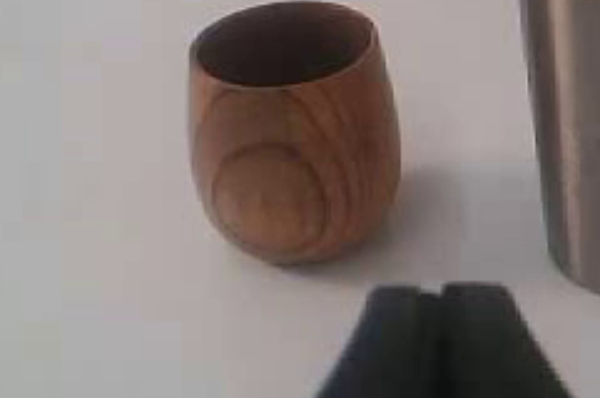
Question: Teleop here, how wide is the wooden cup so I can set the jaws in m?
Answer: roughly 0.07 m

